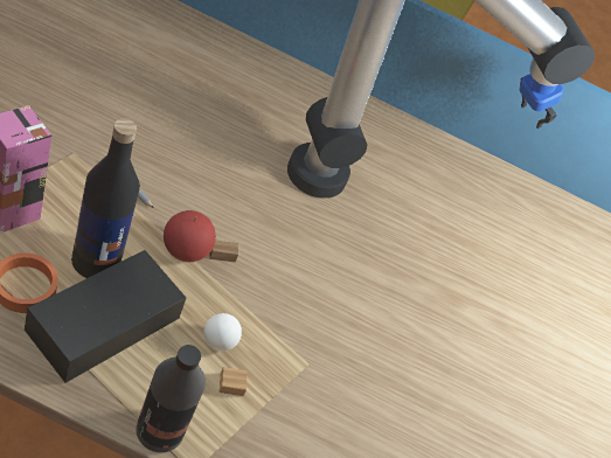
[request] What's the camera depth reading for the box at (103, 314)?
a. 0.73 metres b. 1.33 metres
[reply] b
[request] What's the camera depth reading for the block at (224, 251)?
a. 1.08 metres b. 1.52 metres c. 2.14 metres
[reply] b
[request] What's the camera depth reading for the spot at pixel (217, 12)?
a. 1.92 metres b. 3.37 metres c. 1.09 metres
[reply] a
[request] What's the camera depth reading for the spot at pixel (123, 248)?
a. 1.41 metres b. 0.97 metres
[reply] a
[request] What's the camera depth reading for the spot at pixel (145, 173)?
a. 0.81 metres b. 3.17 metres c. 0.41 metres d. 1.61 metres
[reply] d
